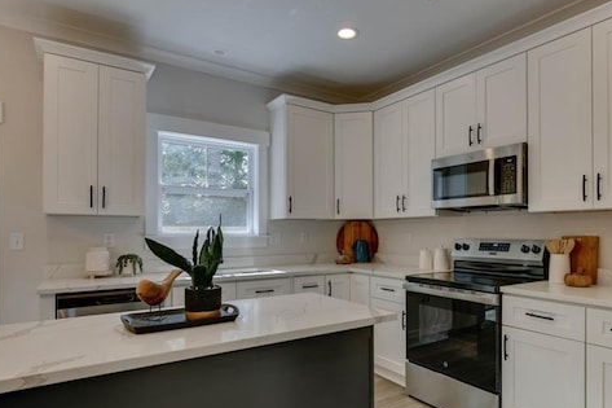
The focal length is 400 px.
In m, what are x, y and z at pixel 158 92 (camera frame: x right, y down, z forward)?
(-1.26, -0.95, 3.60)

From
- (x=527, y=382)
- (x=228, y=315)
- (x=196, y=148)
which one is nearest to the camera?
(x=228, y=315)

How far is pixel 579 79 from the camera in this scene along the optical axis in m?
2.31

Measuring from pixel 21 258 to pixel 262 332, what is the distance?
2539 millimetres

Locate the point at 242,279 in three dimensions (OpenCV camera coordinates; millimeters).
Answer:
(-495, 601, 3192)

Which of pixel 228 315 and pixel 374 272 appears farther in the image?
pixel 374 272

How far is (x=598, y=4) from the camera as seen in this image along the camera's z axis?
8.38 feet

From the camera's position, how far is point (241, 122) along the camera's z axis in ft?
13.0

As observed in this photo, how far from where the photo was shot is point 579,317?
1964 mm

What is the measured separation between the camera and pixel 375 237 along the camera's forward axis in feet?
14.1

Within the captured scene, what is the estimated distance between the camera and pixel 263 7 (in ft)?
9.22

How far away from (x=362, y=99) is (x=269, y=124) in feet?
4.07

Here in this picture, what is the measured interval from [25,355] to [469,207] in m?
2.78

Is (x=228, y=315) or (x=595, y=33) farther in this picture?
(x=595, y=33)

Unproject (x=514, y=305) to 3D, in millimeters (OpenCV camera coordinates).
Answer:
(1252, 605, 2271)

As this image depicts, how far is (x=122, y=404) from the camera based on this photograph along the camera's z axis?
120 cm

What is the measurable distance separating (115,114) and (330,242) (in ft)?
7.80

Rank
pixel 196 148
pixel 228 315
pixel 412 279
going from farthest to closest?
1. pixel 196 148
2. pixel 412 279
3. pixel 228 315

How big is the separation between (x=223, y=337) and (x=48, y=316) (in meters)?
1.91

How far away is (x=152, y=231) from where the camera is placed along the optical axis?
3.49m

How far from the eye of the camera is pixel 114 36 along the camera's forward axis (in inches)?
131

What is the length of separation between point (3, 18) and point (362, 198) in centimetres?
311
